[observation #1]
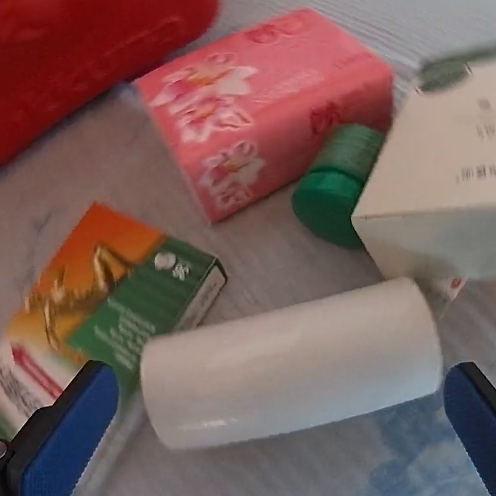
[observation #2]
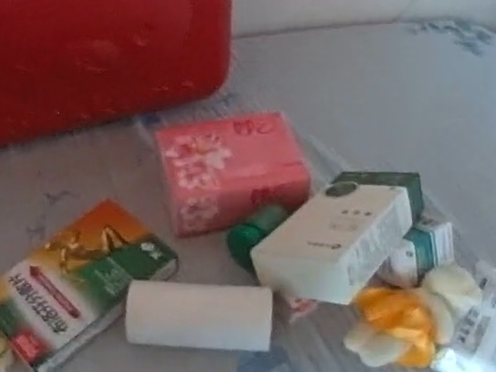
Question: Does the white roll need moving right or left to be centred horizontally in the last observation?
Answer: right

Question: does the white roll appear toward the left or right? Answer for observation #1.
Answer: right

